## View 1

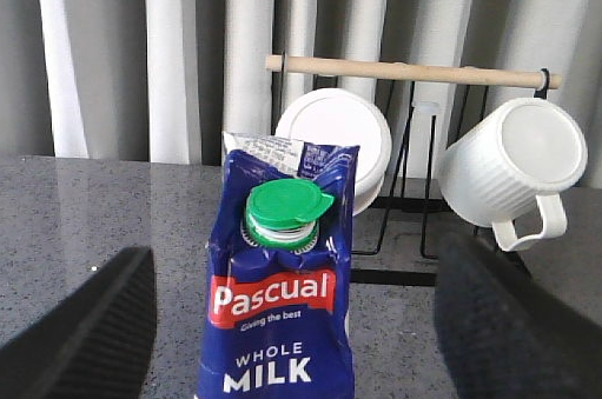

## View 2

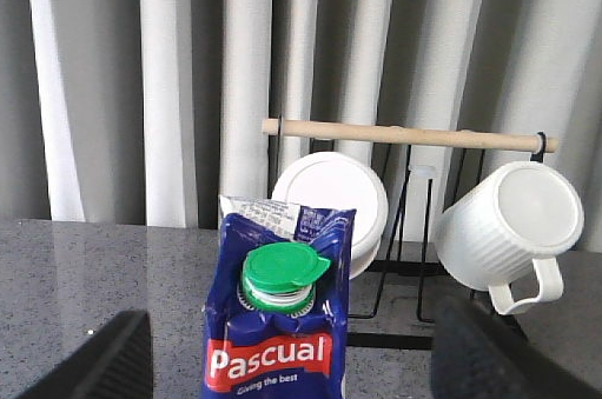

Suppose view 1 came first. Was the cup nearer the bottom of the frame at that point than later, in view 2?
No
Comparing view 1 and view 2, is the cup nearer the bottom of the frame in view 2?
Yes
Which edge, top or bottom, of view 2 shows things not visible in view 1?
Top
